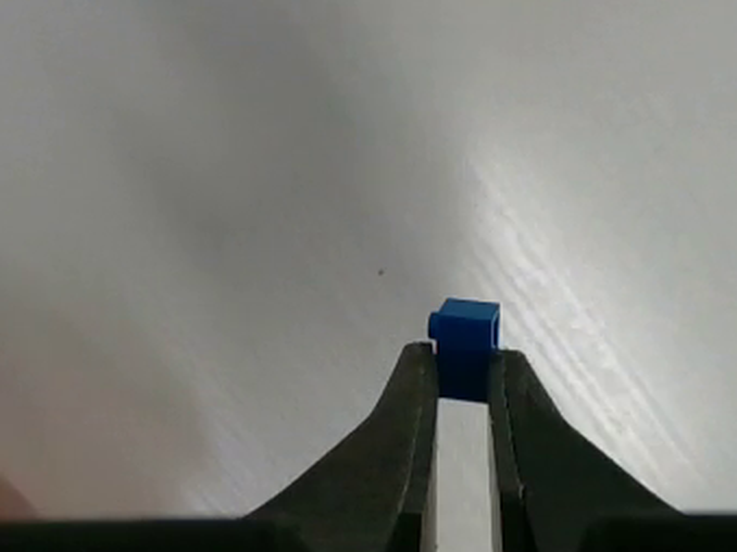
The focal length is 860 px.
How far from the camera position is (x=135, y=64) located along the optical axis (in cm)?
24.8

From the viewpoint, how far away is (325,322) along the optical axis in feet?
0.844

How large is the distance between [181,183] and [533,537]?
7.81 inches

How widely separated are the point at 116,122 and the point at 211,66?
0.103 ft

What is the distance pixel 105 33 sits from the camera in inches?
9.72

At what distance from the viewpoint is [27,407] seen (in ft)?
0.867

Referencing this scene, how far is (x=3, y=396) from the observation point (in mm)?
264

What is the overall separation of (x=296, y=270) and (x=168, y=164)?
0.047 metres

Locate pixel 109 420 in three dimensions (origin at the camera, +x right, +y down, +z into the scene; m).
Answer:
(-0.075, 0.042, 0.264)

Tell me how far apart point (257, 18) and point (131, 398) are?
116mm

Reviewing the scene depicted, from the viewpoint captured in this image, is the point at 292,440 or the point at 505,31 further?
the point at 292,440

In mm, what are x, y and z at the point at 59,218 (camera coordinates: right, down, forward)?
(-87, -17, 255)

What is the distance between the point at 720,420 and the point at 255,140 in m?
0.165

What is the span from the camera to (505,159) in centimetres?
24.8

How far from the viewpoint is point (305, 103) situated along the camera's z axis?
9.75 inches

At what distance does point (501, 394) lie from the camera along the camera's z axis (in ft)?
0.389

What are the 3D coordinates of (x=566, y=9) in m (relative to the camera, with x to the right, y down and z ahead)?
(0.057, -0.077, 0.241)

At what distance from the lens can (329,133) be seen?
24.9 centimetres

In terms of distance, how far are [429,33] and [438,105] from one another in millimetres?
21
